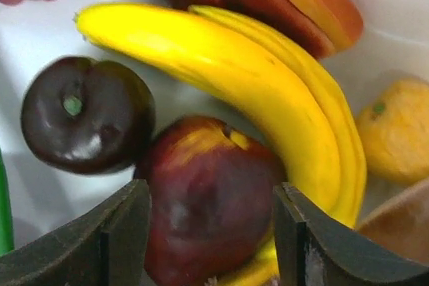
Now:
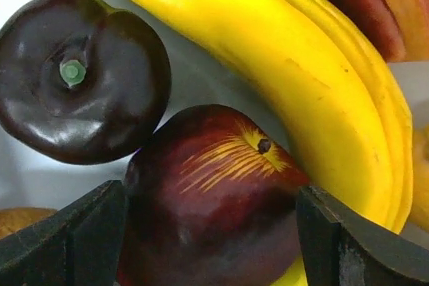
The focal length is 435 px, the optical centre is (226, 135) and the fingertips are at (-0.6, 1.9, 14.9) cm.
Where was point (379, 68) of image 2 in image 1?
[302, 58]
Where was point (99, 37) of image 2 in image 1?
[87, 78]
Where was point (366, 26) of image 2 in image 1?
[293, 32]
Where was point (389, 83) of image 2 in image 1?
[313, 67]
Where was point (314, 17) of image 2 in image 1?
[243, 32]
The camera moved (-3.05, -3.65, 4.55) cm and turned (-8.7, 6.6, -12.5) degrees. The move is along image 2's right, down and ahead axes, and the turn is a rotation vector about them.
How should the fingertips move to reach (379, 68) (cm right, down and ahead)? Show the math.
Match in image 1: (302, 58)
Lens distortion: small
Without the rotation = (302, 58) rotated by (8.7, -6.6, 12.5) degrees = (276, 3)
Disparity in x = 276 - 379 = -103 px
Pixels from centre = 276 - 226 = 50 px
Depth = (focal length * move right - pixels from centre * move ahead) / disparity = (435 * (-3.05) - 50 * 4.55) / (-103) = (-1326.75 - 227.5) / (-103) = -1554.25 / (-103) = 15.1 cm
Right of the camera = (x - centre x) * depth / focal length = (379 - 226) * 15.1 / 435 = 5.3 cm
Down from the camera = (y - centre y) * depth / focal length = (68 - 135) * 15.1 / 435 = -2.3 cm
Offset = (right, down, depth) - fingertips = (5.3, -2.3, 15.1) - (-0.6, 1.9, 14.9) = (5.9, -4.2, 0.2) cm
Would closing now pinch that exact spot? no
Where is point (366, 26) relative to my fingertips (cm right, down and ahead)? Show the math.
Match in image 1: (293, 32)
Lens distortion: small
Without the rotation = (293, 32) rotated by (8.7, -6.6, 12.5) degrees = (273, -26)
Disparity in x = 273 - 366 = -93 px
Pixels from centre = 273 - 226 = 47 px
Depth = (focal length * move right - pixels from centre * move ahead) / disparity = (435 * (-3.05) - 47 * 4.55) / (-93) = (-1326.75 - 213.85) / (-93) = -1540.6 / (-93) = 16.6 cm
Right of the camera = (x - centre x) * depth / focal length = (366 - 226) * 16.6 / 435 = 5.3 cm
Down from the camera = (y - centre y) * depth / focal length = (26 - 135) * 16.6 / 435 = -4.2 cm
Offset = (right, down, depth) - fingertips = (5.3, -4.2, 16.6) - (-0.6, 1.9, 14.9) = (5.9, -6.1, 1.7) cm
Would closing now pinch that exact spot? no
